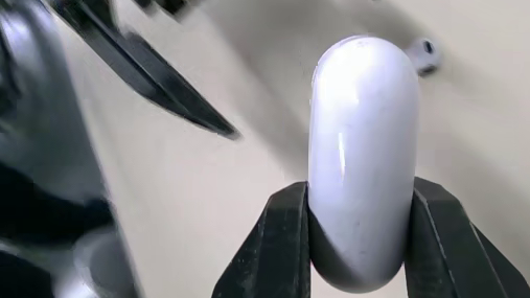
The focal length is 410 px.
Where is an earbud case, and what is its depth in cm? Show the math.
Location: (361, 139)
Endpoints: (354, 291), (369, 37)
Size in pixels = √((369 − 354)² + (291 − 37)²) = 254 px
Actual size ≈ 4.9 cm
Depth = focal length × actual size ÷ size in pixels = 410 × 4.9 ÷ 254 = 7.9 cm
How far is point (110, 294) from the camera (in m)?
0.356
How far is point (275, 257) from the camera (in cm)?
6.6
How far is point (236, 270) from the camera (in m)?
0.066
